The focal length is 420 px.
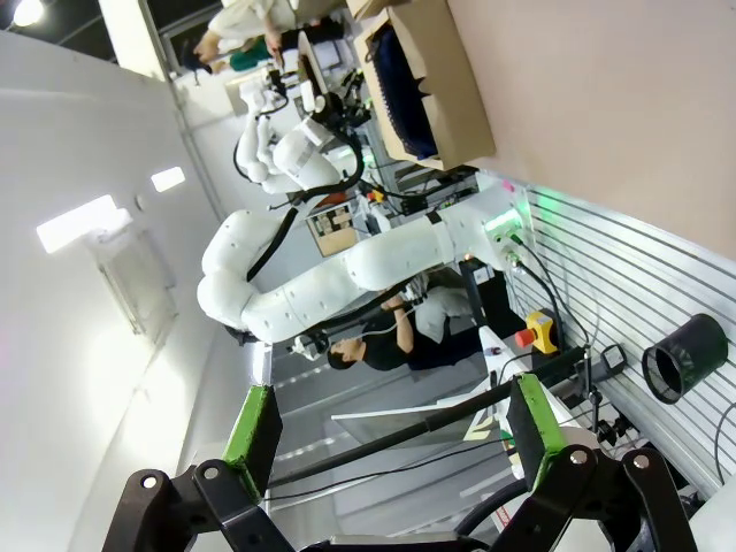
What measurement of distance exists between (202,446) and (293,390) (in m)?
1.781

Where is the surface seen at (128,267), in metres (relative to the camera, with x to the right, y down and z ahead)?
(-1.760, -0.137, 2.743)

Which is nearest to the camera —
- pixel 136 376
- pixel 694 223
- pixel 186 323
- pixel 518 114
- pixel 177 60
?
pixel 694 223

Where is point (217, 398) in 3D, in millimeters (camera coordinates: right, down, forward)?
(-1285, 965, 3365)

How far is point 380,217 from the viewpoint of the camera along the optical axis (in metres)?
2.600

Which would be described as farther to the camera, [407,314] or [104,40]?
[104,40]

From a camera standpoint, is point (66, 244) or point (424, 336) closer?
point (66, 244)

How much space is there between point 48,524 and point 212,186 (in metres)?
5.221

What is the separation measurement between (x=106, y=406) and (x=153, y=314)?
1.044m

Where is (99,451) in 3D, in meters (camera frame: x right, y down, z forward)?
(-1.402, 0.864, 1.759)

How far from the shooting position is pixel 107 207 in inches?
105.38

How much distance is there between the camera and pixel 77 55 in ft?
8.418

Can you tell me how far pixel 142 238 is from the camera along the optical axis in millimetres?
3094

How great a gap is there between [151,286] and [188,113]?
3466 mm

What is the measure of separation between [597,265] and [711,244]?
1.398 feet

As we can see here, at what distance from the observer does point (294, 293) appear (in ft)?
2.735

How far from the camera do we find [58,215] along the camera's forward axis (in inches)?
80.46

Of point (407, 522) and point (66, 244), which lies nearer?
point (66, 244)

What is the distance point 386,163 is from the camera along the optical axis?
90.41 inches

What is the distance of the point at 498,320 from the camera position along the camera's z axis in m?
2.301

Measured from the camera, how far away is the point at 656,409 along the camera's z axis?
0.575 meters

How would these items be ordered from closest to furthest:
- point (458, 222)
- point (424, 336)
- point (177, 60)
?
1. point (458, 222)
2. point (424, 336)
3. point (177, 60)

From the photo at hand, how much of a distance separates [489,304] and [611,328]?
1.629 metres
